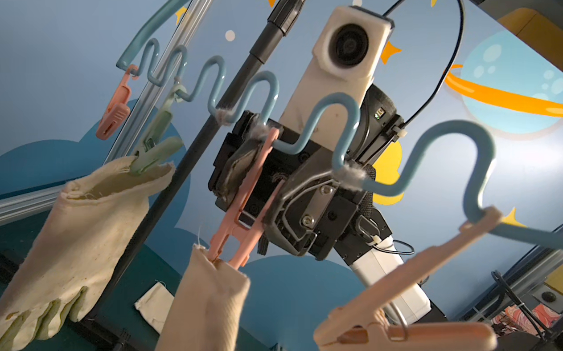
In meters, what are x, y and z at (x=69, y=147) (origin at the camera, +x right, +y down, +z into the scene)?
(-0.495, -0.063, 0.620)

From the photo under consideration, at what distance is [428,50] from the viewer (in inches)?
31.21

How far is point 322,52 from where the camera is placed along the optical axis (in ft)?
0.632

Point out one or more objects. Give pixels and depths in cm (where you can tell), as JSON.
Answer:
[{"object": "cream glove", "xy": [198, 341]}, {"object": "pink peg", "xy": [233, 222], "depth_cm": 15.2}, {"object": "green peg", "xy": [156, 147]}]

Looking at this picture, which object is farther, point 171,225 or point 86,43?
point 171,225

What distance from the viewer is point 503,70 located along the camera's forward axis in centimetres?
80.0

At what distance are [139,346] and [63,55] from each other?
0.512 metres

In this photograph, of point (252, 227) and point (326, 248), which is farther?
point (326, 248)

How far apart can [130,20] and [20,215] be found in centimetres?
44.5

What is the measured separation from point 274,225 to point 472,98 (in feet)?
2.614

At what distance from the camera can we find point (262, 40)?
0.411m

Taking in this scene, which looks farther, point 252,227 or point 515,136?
point 515,136

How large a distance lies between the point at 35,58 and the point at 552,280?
117.7 cm

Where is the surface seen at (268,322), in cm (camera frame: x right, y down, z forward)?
(-4.5, 43.0, 91.7)

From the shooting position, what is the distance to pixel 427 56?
79.5 cm

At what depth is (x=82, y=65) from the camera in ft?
1.676

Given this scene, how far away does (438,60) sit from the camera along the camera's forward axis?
0.797 m

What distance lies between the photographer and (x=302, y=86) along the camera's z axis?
0.209m
